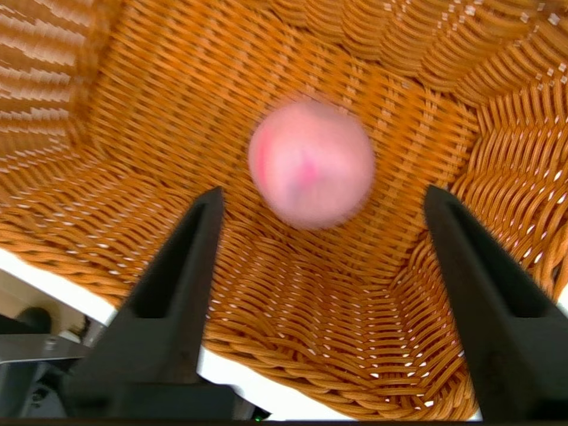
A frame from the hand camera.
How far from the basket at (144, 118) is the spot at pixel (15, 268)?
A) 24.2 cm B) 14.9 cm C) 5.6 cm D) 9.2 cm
B

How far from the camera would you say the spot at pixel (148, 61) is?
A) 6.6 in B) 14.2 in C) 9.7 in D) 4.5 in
C

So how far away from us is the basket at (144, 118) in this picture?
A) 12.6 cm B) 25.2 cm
B

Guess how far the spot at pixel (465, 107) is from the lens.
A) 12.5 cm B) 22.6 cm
B

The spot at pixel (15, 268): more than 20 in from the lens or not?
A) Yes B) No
B

